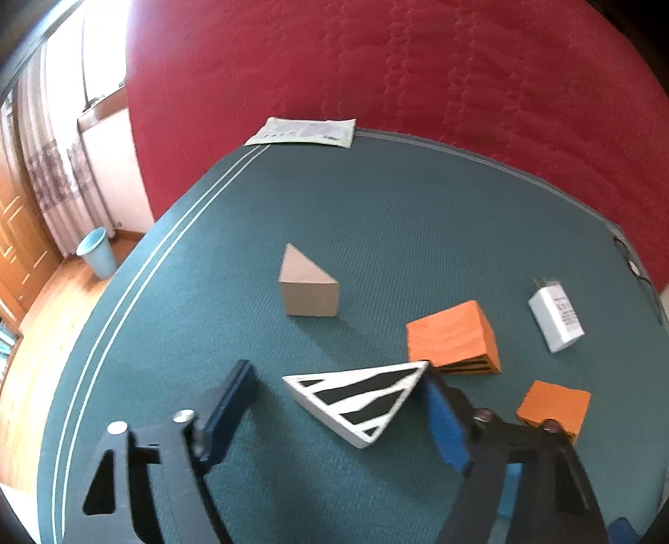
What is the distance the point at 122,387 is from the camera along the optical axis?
0.345 ft

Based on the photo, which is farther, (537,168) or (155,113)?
(155,113)

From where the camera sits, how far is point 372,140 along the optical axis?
319mm

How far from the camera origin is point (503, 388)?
0.116m

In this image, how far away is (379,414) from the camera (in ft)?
0.277

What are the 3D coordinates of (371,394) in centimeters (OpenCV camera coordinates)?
(1.3, 3.8, 9.2)

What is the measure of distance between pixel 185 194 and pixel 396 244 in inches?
8.48

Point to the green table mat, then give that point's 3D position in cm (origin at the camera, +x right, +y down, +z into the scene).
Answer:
(376, 218), at (3.3, -5.9, 20.1)

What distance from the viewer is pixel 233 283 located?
0.155 metres

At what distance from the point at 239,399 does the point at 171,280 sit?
113mm

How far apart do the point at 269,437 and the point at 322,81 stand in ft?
1.529

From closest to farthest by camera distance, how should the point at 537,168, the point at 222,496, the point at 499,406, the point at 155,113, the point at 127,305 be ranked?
the point at 222,496
the point at 499,406
the point at 127,305
the point at 537,168
the point at 155,113

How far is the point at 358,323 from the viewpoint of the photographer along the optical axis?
0.141m

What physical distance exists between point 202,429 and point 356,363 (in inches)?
3.20

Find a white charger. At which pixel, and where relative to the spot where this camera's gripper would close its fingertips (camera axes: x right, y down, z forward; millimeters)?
(556,318), offset (141, -18, -11)

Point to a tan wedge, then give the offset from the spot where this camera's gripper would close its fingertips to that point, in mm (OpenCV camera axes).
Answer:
[307,289], offset (-13, -36, -7)

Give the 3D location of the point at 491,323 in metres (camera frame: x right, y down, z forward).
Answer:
(0.099, 0.020, 0.143)

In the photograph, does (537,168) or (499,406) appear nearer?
(499,406)

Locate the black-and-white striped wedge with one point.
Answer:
(360,398)

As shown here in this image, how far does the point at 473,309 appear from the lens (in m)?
0.113

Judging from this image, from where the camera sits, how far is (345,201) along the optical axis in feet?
0.701
